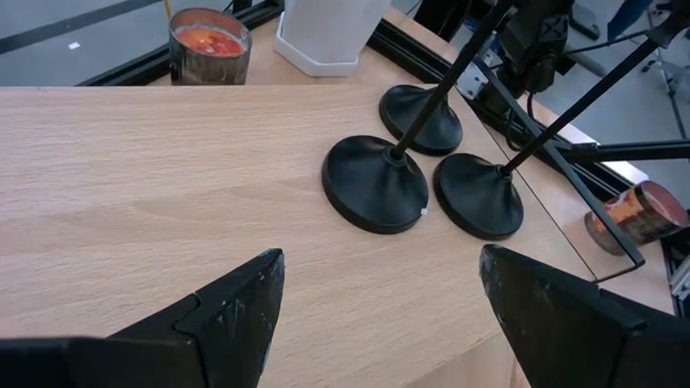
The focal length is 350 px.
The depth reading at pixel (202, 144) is 19 centimetres.
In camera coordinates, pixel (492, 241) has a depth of 23 centimetres.
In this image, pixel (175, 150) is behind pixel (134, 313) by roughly 5 centimetres.
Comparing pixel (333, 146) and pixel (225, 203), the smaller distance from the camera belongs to pixel (225, 203).
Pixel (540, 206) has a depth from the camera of 26 centimetres.
